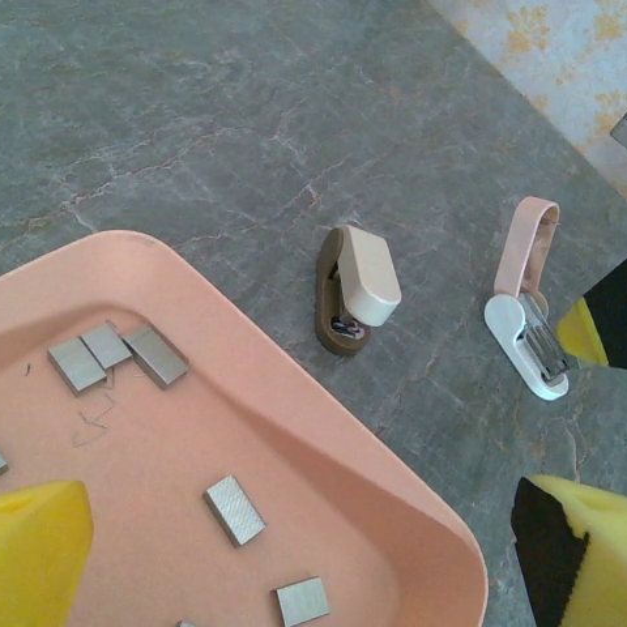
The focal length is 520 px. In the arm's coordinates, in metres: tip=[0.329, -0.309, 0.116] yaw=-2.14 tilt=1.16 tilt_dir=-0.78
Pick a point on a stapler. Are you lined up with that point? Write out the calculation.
Stapler: at (528, 321)
Going straight down, the gripper lands at: (174, 593)
Offset right in the image ≈ 0.176 m
Offset up in the image ≈ 0.146 m
Image right, in the arm's axes = (cos(yaw), sin(yaw)) = (cos(-2.14), sin(-2.14)) = (-0.539, -0.842)
Image up, in the arm's axes = (-sin(yaw), cos(yaw)) = (0.842, -0.539)
Move = offset right * image right + offset up * image up = 0.176 * (-0.539, -0.842) + 0.146 * (0.842, -0.539) = (0.028, -0.227) m
Goal = tip + move = (0.329, -0.309) + (0.028, -0.227) = (0.357, -0.536) m
Distance to move = sqrt(0.028^2 + (-0.227)^2) = 0.229 m
Lined up (within 0.02 m)? 0.229 >= 0.02, so no
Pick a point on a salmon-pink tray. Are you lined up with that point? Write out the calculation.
Salmon-pink tray: at (314, 392)
Going straight down, the gripper lands at: (174, 593)
Offset right in the image ≈ 0.031 m
Offset up in the image ≈ 0.060 m
Image right, in the arm's axes = (cos(yaw), sin(yaw)) = (cos(-2.14), sin(-2.14)) = (-0.539, -0.842)
Image up, in the arm's axes = (-sin(yaw), cos(yaw)) = (0.842, -0.539)
Move = offset right * image right + offset up * image up = 0.031 * (-0.539, -0.842) + 0.060 * (0.842, -0.539) = (0.034, -0.058) m
Goal = tip + move = (0.329, -0.309) + (0.034, -0.058) = (0.363, -0.367) m
Distance to move = sqrt(0.034^2 + (-0.058)^2) = 0.067 m
Lined up (within 0.02 m)? 0.067 >= 0.02, so no
